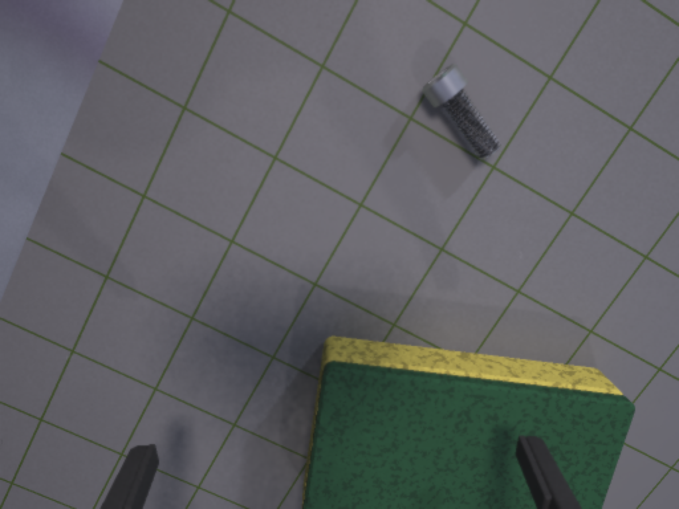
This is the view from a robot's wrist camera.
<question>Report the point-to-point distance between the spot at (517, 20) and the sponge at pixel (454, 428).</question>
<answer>About 13.0 cm.</answer>
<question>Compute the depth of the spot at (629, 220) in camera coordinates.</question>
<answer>About 17.7 cm.</answer>
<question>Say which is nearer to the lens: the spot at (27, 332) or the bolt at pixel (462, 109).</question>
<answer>The bolt at pixel (462, 109).</answer>
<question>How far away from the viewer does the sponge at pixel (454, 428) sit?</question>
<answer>About 16.9 cm.</answer>
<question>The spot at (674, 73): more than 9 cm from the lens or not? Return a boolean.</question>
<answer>True</answer>
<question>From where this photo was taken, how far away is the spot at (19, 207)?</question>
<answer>About 17.4 cm.</answer>
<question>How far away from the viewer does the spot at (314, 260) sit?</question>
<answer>About 17.9 cm.</answer>
